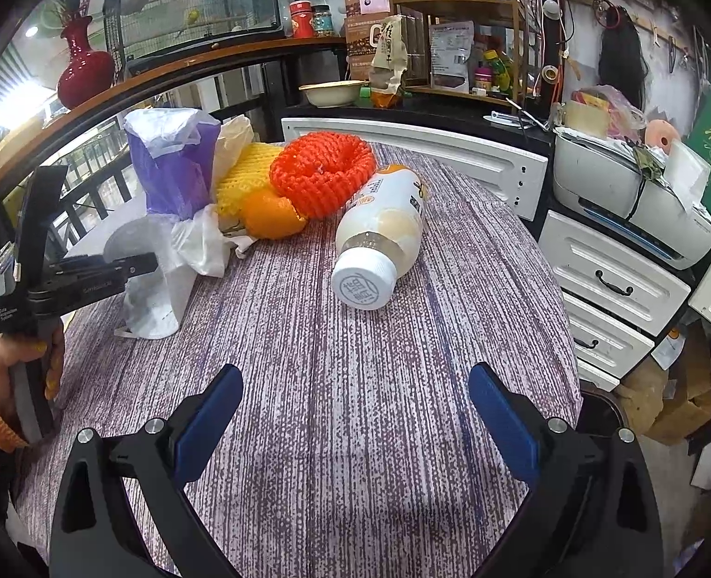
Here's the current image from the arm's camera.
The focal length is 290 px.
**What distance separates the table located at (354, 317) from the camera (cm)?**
Approx. 19.7cm

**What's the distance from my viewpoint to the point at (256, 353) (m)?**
Approx. 0.180m

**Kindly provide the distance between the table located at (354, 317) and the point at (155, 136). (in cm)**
Approx. 19.6cm

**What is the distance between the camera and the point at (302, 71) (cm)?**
Approx. 106.8cm

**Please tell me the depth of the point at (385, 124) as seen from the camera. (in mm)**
Approx. 594mm

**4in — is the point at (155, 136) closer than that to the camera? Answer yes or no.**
No

